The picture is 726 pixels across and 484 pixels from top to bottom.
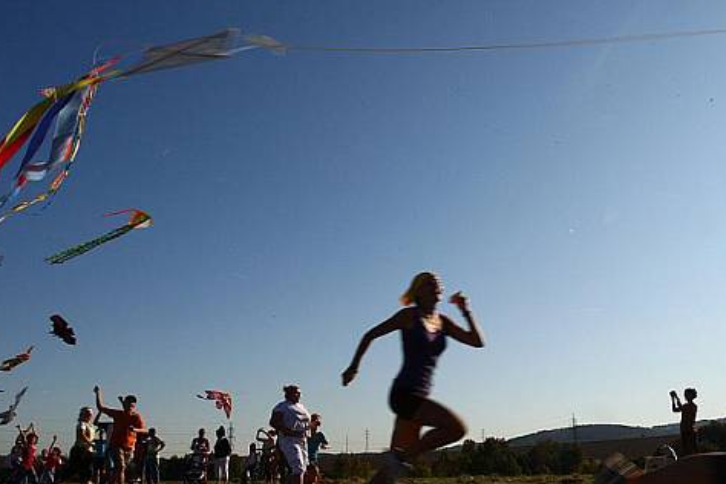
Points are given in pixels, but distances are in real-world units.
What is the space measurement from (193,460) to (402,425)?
16.8 m

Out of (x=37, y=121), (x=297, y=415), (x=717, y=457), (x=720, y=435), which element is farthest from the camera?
(x=720, y=435)

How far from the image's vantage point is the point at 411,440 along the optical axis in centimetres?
556

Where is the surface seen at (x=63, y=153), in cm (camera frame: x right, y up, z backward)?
(-181, 53, -517)

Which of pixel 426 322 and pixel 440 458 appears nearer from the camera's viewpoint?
pixel 426 322

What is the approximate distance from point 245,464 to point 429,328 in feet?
43.5

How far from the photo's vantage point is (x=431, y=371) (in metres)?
5.73

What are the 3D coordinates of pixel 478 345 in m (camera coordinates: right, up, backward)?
(0.86, -0.77, -5.95)

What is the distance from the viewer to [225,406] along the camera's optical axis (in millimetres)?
22004

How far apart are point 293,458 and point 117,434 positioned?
415cm

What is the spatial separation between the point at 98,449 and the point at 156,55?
1216cm

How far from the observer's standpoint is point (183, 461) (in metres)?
30.2

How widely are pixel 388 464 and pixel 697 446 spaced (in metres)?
10.4

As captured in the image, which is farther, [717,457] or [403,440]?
[403,440]

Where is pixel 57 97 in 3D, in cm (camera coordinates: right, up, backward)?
(-177, 84, -498)

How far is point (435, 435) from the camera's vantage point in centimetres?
545

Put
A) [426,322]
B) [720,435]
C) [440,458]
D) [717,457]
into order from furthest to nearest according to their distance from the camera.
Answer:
[440,458]
[720,435]
[426,322]
[717,457]

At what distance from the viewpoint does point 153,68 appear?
15.7ft

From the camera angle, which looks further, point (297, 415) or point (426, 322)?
point (297, 415)

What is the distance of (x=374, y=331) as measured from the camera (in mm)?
5905

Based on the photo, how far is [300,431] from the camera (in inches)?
450

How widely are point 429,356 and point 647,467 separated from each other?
2.17 meters

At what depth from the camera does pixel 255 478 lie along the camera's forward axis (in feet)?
64.1
